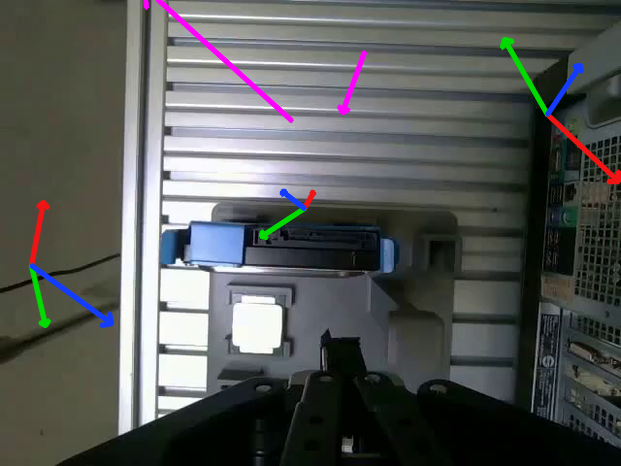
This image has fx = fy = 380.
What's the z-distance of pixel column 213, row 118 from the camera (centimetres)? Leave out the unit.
34.1
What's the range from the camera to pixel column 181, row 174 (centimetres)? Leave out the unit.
34.4
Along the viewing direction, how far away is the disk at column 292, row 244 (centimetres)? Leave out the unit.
18.9
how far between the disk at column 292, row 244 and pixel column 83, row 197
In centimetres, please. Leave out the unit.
119.8
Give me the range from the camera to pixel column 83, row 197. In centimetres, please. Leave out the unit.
115.9
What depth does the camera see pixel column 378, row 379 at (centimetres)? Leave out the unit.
11.0
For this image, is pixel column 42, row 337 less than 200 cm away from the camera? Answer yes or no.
Yes
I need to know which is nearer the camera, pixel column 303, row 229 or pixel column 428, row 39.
pixel column 303, row 229
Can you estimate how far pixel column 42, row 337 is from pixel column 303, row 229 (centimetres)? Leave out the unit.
134.0
